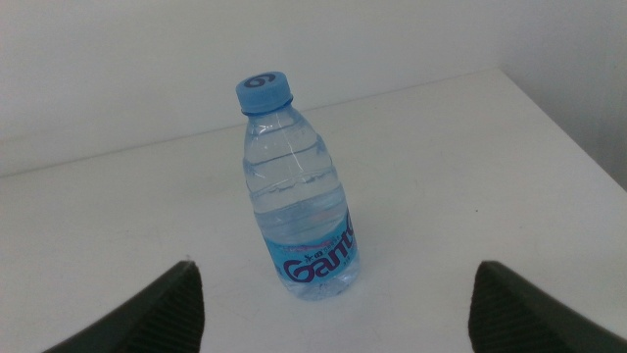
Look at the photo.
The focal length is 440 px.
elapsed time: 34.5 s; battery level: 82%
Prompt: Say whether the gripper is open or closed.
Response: The gripper is open, with its two dark fingers spread wide apart.

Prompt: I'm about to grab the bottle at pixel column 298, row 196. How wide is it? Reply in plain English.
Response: Edge to edge, the bottle at pixel column 298, row 196 spans 0.061 m.

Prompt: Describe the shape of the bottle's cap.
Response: A short, round cylinder.

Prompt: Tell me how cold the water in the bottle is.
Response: I can't tell the water's temperature from a photo.

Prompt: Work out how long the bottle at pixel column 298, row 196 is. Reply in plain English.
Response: The true length of the bottle at pixel column 298, row 196, not its pixel size, is 0.162 m.

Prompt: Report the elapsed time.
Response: The elapsed time is 34.5 seconds.

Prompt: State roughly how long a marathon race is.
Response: A marathon is about 42.2 kilometres long.

